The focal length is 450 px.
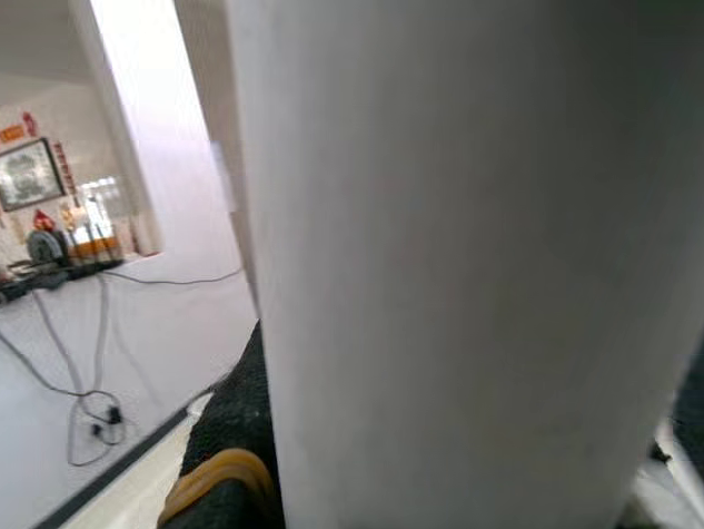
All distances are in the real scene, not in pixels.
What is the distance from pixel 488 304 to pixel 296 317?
0.023 meters

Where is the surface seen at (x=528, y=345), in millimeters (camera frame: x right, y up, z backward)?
(19, -9, -49)

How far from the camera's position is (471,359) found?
5.0 centimetres

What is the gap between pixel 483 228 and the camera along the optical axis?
45 millimetres

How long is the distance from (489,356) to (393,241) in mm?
17

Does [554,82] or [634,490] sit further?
[634,490]

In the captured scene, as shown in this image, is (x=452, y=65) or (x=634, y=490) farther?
(x=634, y=490)

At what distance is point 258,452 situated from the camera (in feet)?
0.221

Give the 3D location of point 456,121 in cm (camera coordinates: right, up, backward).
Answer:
(1.0, 1.4, -4.3)

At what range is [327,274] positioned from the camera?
0.052m

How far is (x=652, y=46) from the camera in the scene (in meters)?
0.039

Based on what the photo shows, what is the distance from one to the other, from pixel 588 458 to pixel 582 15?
5.0cm

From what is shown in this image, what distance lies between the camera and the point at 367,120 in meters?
0.045

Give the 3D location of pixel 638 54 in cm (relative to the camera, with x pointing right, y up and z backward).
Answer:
(2.5, 1.9, -4.0)

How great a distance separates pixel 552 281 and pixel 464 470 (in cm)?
2.6

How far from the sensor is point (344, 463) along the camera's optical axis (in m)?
0.059

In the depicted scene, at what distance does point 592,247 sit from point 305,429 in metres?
0.042

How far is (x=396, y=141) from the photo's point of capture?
0.147 feet

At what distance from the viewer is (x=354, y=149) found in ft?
0.152
